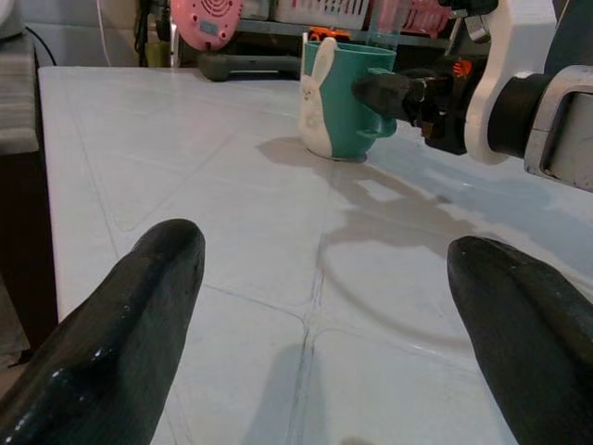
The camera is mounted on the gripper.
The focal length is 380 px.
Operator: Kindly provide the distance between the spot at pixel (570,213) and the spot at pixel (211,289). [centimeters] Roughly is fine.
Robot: ~30 centimeters
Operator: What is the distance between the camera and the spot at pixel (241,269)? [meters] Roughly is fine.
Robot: ~0.20 meters
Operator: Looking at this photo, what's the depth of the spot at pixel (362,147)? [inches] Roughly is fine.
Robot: ~13 inches
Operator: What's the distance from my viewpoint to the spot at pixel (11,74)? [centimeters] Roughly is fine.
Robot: ~49 centimeters
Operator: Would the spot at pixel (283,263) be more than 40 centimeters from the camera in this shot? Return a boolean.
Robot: False
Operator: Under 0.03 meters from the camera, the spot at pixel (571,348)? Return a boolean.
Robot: False
